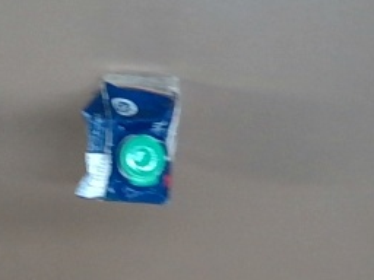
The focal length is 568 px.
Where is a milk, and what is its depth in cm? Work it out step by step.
Position in the image: (133, 158)
Opposite edges: (88, 134), (175, 140)
Size in pixels = √((175 - 88)² + (140 - 134)²) = 87 px
Physical size ≈ 6.4 cm
Distance from the camera = focal length × physical size / size in pixels = 568 × 6.4 / 87 = 41.8 cm
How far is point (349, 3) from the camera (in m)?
0.55
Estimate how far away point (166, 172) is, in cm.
40.4
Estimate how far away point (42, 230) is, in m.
0.63
